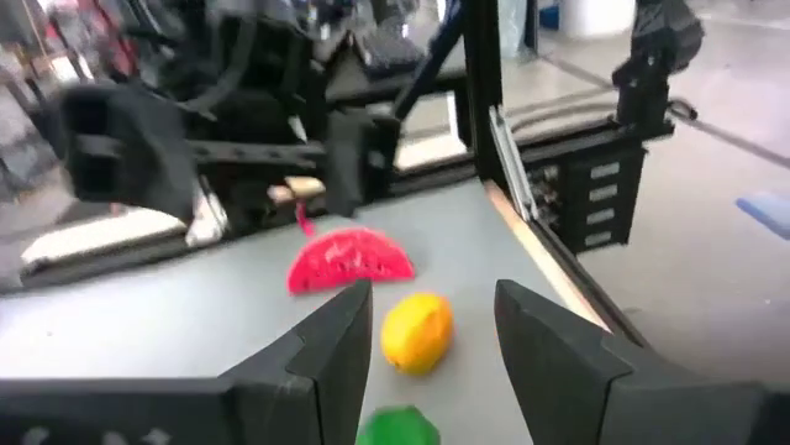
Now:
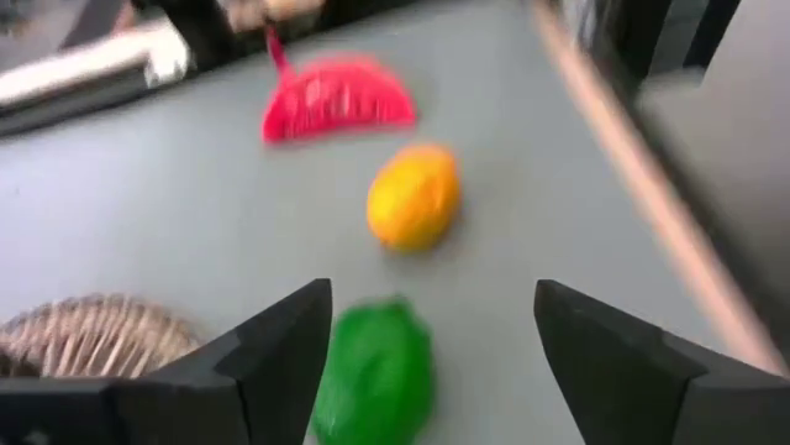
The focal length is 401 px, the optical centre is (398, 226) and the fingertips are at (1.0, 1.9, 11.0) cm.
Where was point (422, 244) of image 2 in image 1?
[425, 367]
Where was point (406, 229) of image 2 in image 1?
[415, 351]
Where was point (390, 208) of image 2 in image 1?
[403, 335]
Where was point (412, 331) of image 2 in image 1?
[427, 425]
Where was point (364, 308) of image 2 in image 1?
[385, 412]
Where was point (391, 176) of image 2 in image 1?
[401, 311]
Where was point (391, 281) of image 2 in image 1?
[404, 396]
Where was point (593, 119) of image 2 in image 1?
[545, 269]
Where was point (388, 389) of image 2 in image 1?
out of view
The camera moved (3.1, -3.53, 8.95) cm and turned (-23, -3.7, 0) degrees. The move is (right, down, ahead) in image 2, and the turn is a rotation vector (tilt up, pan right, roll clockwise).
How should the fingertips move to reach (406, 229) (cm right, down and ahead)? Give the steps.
Match in image 1: (415, 351)
Lens distortion: small
Corrected for the turn = (415, 351) rotated by (23, 3.7, 0) degrees = (440, 186)
Disparity in y = 186 - 229 = -43 px
Pixels from centre = 186 - 226 = -40 px
Depth = (focal length · move down - pixels from centre · move ahead) / disparity = (401 · (-3.53) - (-40) · 8.95) / (-43) = (-1415.53 - (-358)) / (-43) = -1057.53 / (-43) = 24.6 cm
Right of the camera = (x - centre x) · depth / focal length = (406 - 398) · 24.6 / 401 = 0.5 cm
Down from the camera = (y - centre y) · depth / focal length = (229 - 226) · 24.6 / 401 = 0.2 cm
From the fingertips = (right, down, depth) - fingertips = (0.5, 0.2, 24.6) - (1.0, 1.9, 11.0) = (-0.5, -1.7, 13.6) cm
Between the fingers? no
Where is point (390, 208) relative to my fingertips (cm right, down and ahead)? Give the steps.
Match in image 1: (403, 335)
Lens distortion: small
Corrected for the turn = (403, 335) rotated by (23, 3.7, 0) degrees = (429, 171)
Disparity in x = 429 - 390 = 39 px
Pixels from centre = 429 - 398 = 31 px
Depth = (focal length · move right - pixels from centre · move ahead) / disparity = (401 · 3.1 - 31 · 8.95) / 39 = (1243.1 - 277.45) / 39 = 965.65 / 39 = 24.8 cm
Right of the camera = (x - centre x) · depth / focal length = (390 - 398) · 24.8 / 401 = -0.5 cm
Down from the camera = (y - centre y) · depth / focal length = (208 - 226) · 24.8 / 401 = -1.1 cm
From the fingertips = (right, down, depth) - fingertips = (-0.5, -1.1, 24.8) - (1.0, 1.9, 11.0) = (-1.5, -3.0, 13.8) cm
Between the fingers? no
